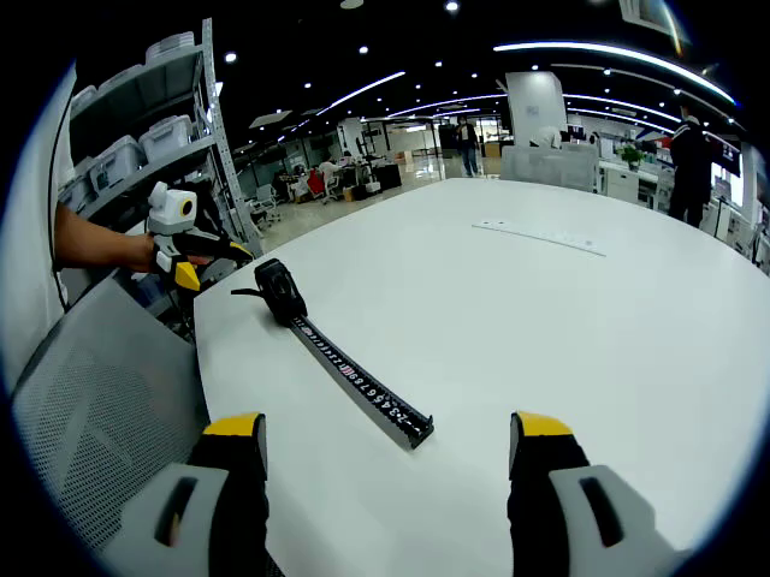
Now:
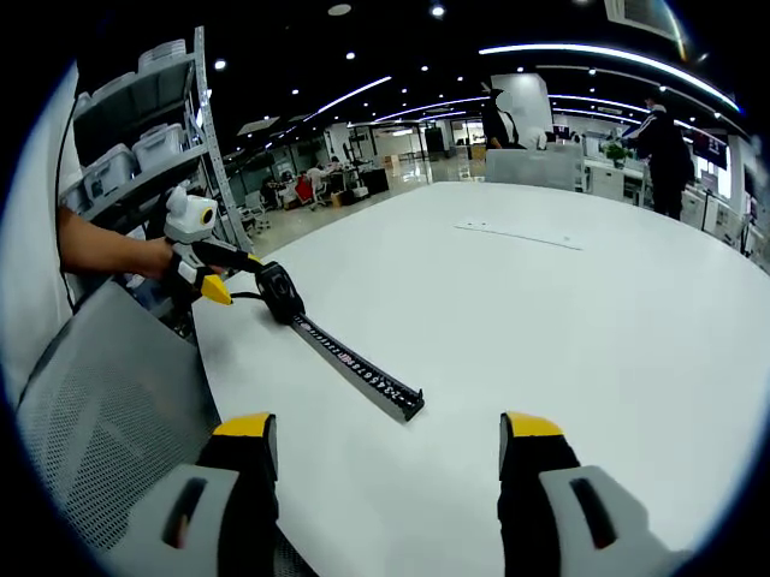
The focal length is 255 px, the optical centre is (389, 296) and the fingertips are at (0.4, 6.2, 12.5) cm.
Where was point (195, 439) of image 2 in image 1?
[187, 444]
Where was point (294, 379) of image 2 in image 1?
[290, 387]
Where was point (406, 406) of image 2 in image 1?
[412, 432]
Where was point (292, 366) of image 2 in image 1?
[291, 370]
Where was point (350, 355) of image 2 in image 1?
[353, 367]
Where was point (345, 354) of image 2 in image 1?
[348, 365]
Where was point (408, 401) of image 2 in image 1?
[416, 426]
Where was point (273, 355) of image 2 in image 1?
[271, 358]
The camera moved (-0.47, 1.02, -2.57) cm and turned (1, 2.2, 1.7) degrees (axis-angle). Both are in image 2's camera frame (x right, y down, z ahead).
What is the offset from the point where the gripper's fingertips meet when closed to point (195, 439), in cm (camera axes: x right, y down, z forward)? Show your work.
Match in image 1: (187, 444)
Lens distortion: too large to triangulate
Depth by eye ≈ 18.4 cm
Right of the camera ≈ -21.2 cm
Down from the camera ≈ 15.6 cm
Offset = (right, down, depth) − fingertips = (-21.2, 15.6, 18.4) − (0.4, 6.2, 12.5) = (-21.6, 9.4, 5.9) cm
Would the fingertips close on that exact spot? no
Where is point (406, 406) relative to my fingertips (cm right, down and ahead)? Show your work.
Match in image 1: (412, 432)
Lens distortion: too large to triangulate
Depth by eye ≈ 20.1 cm
Right of the camera ≈ 1.4 cm
Down from the camera ≈ 9.3 cm
Offset = (right, down, depth) − fingertips = (1.4, 9.3, 20.1) − (0.4, 6.2, 12.5) = (1.0, 3.1, 7.6) cm
Would the fingertips close on that exact spot? no
